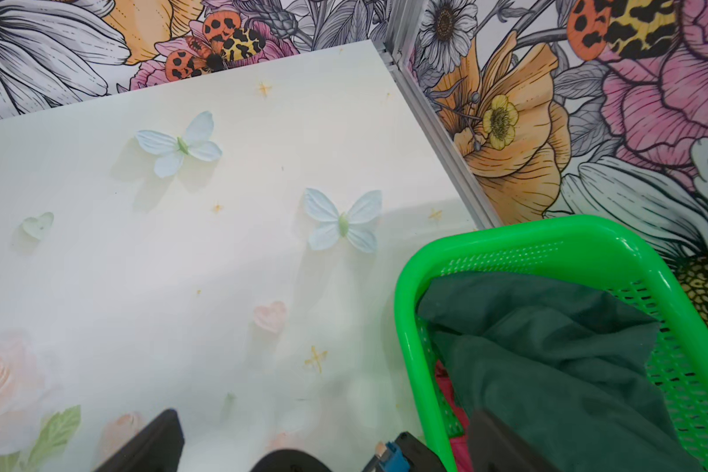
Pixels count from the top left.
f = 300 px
The bright green perforated basket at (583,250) on the left side of the tool?
(a) No
(b) Yes
Answer: a
Fingertips to the green cloth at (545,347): how far?
(a) 6.8 inches
(b) 9.6 inches
Answer: b
What forward advance puts the fingertips level with the bright green perforated basket?
(a) 1.8 inches
(b) 8.2 inches
(c) 0.8 inches
(d) 3.8 inches
Answer: b
